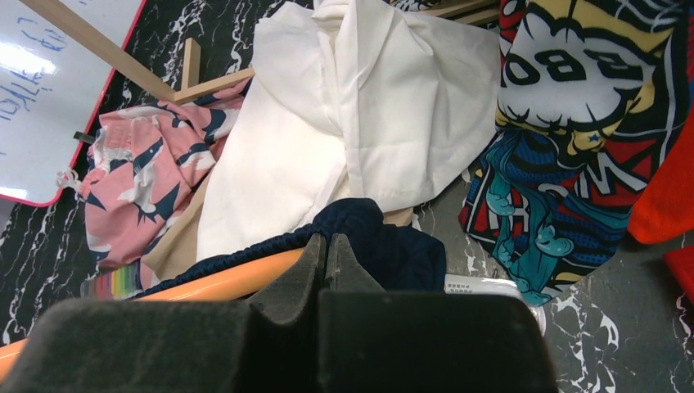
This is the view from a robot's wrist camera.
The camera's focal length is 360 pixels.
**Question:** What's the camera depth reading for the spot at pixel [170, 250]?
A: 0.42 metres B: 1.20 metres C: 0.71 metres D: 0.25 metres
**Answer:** A

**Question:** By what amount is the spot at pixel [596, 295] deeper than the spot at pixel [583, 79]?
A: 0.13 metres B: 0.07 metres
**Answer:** A

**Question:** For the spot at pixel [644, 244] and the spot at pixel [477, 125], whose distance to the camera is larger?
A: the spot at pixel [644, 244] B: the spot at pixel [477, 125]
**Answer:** B

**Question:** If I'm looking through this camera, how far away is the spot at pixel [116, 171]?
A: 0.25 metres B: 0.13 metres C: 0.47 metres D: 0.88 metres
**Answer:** C

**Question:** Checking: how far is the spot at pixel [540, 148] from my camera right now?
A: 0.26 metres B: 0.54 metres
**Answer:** A

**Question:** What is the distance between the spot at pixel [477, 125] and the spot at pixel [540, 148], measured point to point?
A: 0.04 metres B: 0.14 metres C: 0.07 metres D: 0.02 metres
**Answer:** B

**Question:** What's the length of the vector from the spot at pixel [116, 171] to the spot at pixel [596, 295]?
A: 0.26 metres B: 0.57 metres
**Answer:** B

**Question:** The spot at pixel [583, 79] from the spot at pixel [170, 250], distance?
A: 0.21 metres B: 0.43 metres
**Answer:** B

